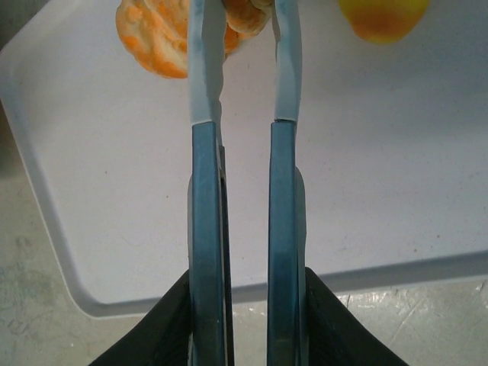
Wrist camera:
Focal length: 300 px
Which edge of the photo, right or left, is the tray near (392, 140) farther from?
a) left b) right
a
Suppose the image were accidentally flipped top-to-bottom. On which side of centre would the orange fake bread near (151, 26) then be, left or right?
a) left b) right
a
